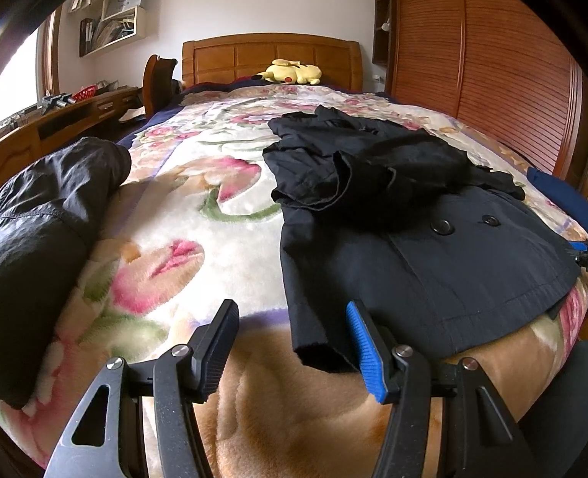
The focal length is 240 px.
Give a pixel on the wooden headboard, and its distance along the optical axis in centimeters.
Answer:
[271,55], 135.0 centimeters

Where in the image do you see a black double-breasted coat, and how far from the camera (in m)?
[431,254], 0.165 m

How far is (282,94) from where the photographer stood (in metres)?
1.216

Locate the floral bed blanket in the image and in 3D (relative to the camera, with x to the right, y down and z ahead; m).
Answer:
[206, 228], at (-0.079, -0.010, 0.204)

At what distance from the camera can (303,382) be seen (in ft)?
0.294

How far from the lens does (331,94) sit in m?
1.251

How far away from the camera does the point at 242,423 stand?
0.074 metres

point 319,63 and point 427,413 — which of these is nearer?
point 427,413

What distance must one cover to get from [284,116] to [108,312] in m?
0.509

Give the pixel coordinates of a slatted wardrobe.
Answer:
(489, 74)

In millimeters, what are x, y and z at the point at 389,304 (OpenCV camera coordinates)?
(56, 38, 127)

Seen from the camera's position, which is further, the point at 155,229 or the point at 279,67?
the point at 279,67

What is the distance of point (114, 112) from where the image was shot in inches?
40.47

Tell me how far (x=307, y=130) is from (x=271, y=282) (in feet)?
1.079

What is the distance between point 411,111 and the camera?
0.874 meters

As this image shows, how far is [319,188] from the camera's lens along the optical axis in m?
0.198

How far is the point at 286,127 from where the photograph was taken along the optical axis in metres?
0.394

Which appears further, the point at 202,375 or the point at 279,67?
the point at 279,67

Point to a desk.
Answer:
(69, 113)

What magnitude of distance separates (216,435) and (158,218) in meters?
0.211

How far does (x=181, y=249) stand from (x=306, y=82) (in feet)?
5.227

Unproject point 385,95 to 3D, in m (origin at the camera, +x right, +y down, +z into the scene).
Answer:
(0.655, -1.033, 1.375)

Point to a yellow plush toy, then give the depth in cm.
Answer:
(292, 72), 129.6 cm
